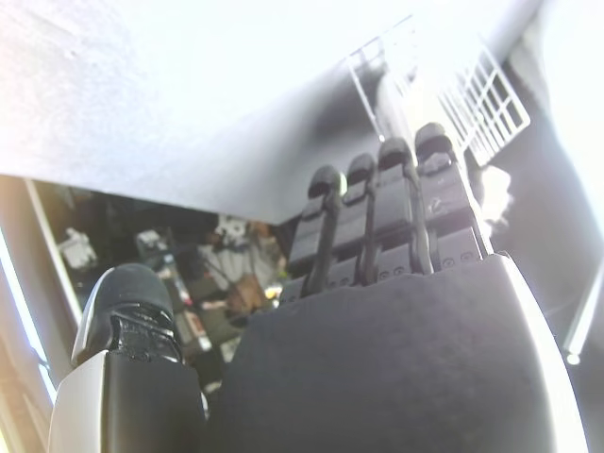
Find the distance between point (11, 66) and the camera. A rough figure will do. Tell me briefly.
Along the camera's viewing axis, point (11, 66) is 19 cm out.
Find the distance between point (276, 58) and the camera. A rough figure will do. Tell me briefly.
Along the camera's viewing axis, point (276, 58) is 29 cm out.
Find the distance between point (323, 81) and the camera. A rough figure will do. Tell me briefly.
Along the camera's viewing axis, point (323, 81) is 36 cm out.
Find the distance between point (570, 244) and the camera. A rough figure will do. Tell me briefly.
Along the camera's viewing axis, point (570, 244) is 63 cm out.
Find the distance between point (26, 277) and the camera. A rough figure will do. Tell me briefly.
Along the camera's viewing axis, point (26, 277) is 48 cm out.
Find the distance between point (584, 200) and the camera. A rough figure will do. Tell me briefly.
Along the camera's viewing axis, point (584, 200) is 60 cm out.
